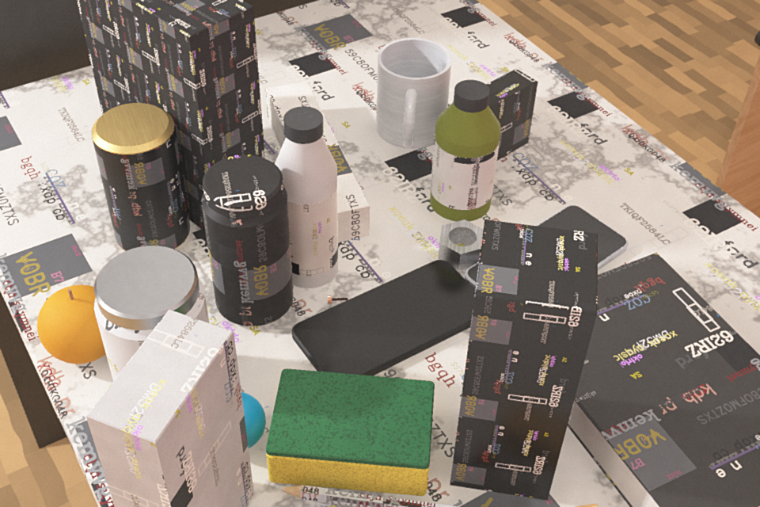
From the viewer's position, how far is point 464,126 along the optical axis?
0.827m

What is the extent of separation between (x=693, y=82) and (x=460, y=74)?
1.295 m

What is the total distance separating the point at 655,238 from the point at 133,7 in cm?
49.3

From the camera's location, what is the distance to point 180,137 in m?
0.813

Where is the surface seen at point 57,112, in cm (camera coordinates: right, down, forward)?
(-33.1, -14.5, 99.7)

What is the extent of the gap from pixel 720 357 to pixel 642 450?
11.4 cm

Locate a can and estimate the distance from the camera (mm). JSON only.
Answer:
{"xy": [142, 176], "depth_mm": 783}

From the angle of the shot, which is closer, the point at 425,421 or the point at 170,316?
the point at 170,316

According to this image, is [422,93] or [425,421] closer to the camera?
[425,421]

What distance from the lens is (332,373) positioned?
0.711m

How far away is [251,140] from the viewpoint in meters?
0.832

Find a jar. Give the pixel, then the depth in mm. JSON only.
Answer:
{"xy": [248, 239], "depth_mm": 720}

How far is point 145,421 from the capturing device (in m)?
0.516

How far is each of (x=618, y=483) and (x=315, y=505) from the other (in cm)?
21.5

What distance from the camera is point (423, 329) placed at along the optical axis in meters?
0.787

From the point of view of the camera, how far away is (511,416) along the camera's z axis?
2.051ft

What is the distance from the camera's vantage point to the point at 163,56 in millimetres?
763

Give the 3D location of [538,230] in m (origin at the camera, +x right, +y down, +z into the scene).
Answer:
(0.097, -0.014, 0.594)

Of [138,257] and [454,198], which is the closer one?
[138,257]
